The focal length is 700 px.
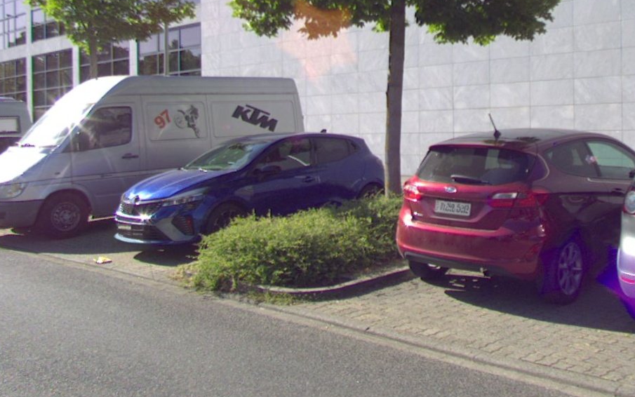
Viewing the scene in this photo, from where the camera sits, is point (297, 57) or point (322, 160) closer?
point (322, 160)

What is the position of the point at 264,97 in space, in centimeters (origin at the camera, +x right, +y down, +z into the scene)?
(-95, -183, 1304)

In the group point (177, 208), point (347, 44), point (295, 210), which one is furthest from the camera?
point (347, 44)

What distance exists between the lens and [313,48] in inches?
858

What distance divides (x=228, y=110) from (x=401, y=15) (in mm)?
5017

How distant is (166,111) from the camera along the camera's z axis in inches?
460

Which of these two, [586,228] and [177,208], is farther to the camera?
[177,208]

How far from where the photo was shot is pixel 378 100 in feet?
65.2

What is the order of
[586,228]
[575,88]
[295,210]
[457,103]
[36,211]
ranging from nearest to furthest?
[586,228], [295,210], [36,211], [575,88], [457,103]

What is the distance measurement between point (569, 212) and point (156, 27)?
10.6 meters

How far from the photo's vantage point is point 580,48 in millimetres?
15256

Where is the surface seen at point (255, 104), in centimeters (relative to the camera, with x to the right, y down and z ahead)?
(-111, -166, 1283)

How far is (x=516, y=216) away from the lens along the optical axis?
223 inches

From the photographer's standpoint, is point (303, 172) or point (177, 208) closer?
point (177, 208)

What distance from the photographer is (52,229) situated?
10704 mm

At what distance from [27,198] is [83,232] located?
912 millimetres

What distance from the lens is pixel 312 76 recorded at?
2187 centimetres

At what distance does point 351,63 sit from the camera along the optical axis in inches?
810

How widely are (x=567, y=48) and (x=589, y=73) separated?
0.82 metres

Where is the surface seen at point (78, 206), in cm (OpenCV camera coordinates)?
(-352, 9, 1091)

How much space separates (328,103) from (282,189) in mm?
12465

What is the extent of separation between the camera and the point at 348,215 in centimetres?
806

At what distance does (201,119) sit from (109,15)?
325 cm
